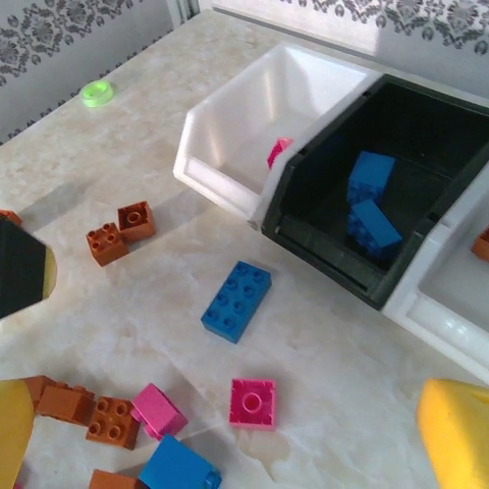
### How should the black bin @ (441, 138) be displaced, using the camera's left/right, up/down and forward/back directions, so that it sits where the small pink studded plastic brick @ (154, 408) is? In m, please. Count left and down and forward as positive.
(0.245, 0.212, -0.075)

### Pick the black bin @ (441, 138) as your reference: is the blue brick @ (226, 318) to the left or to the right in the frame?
left

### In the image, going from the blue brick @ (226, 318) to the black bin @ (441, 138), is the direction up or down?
up

